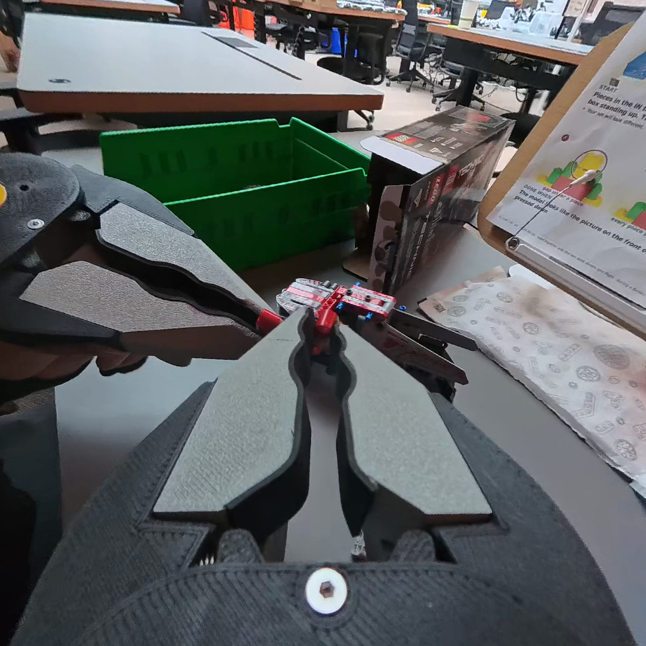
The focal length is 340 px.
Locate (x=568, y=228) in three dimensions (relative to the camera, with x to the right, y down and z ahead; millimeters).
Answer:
(257, -96, 371)

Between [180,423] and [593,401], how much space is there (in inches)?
14.44

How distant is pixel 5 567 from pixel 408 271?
1.460ft

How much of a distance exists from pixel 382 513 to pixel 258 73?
113.4cm

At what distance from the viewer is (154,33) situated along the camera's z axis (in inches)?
53.10

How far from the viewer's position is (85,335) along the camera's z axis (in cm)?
13.1

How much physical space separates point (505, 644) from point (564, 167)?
462 millimetres

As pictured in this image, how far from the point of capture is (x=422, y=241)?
16.61 inches

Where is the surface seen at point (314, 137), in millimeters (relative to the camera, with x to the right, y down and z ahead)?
(-14, -274, 550)

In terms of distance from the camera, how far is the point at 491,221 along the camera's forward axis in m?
0.423

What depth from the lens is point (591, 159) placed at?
36.9 cm

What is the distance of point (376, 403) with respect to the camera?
0.290 ft

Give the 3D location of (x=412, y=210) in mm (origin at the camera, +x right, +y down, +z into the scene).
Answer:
(86, -105, 343)

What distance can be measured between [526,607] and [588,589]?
0.046 ft

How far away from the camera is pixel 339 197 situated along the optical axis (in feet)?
1.487

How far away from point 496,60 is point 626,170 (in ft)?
6.760

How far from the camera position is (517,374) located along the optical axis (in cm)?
34.0

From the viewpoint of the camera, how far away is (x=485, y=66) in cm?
196.7
